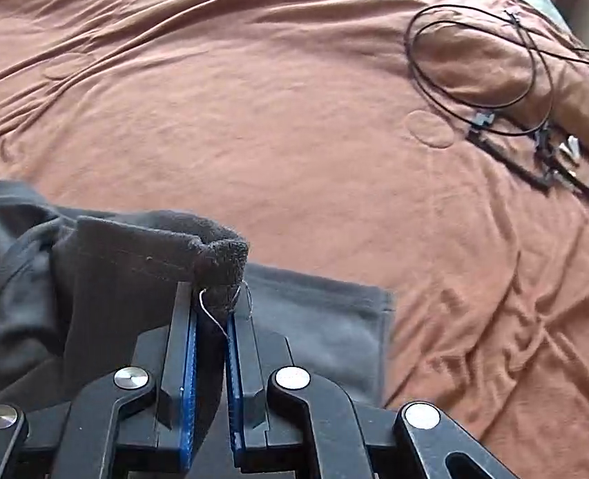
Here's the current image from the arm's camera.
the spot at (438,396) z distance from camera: 321 mm
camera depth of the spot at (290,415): 77 mm
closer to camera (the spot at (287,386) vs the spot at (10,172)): The spot at (287,386)
